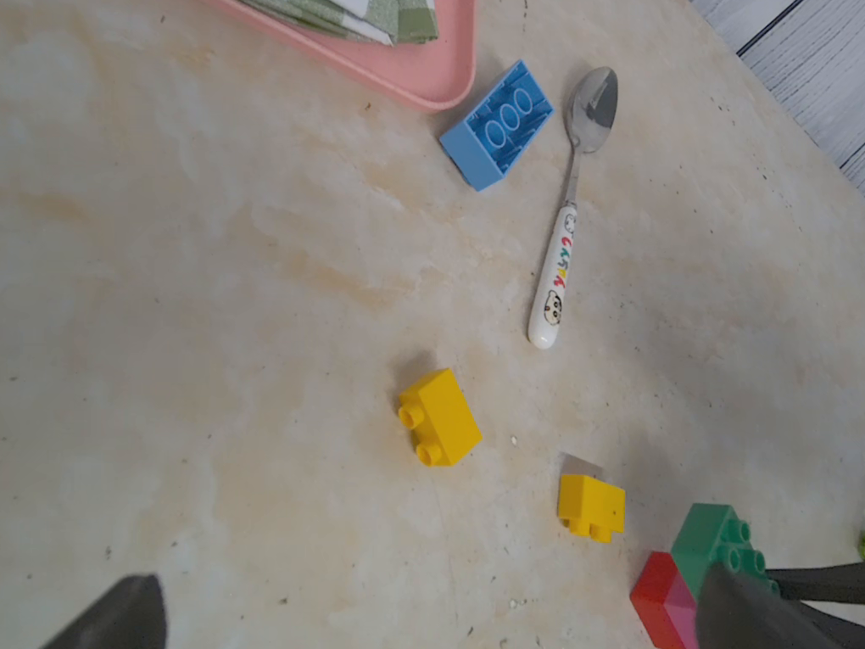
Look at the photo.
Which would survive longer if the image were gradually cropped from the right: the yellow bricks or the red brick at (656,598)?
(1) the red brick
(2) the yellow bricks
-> (2) the yellow bricks
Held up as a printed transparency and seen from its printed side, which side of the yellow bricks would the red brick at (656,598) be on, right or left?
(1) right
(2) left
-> (1) right
